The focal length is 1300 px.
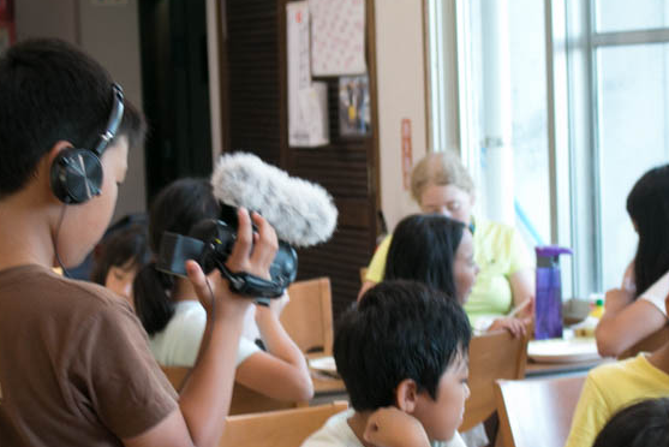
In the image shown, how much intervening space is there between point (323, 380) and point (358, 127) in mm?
2817

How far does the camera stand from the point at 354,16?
6.21 m

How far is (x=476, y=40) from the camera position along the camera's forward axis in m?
5.56

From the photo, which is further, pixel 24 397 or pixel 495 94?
pixel 495 94

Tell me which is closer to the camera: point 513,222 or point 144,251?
point 144,251

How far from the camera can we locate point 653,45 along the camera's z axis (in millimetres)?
4478

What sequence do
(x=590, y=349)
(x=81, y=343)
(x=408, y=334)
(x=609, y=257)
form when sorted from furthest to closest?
(x=609, y=257) → (x=590, y=349) → (x=408, y=334) → (x=81, y=343)

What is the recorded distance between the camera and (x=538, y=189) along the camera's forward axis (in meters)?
5.35

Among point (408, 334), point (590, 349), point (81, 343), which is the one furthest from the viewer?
point (590, 349)

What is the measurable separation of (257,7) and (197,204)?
4.28 meters

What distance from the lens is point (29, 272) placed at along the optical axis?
1.31 m

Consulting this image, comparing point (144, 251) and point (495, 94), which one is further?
point (495, 94)

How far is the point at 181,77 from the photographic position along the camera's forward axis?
1101 cm

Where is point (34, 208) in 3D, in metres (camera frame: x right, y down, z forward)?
(-0.31, -0.02, 1.34)

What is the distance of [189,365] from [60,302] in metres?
1.77

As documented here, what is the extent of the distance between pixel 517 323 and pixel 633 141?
1401 millimetres

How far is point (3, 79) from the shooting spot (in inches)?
52.3

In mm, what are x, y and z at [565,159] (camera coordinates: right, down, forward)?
(866, -241, 4916)

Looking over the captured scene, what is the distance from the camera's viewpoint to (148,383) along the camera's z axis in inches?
50.8

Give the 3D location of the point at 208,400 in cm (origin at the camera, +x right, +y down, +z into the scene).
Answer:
(-13, 19, 137)

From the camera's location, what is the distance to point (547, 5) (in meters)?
4.93

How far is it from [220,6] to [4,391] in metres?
6.49

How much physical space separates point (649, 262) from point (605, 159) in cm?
135
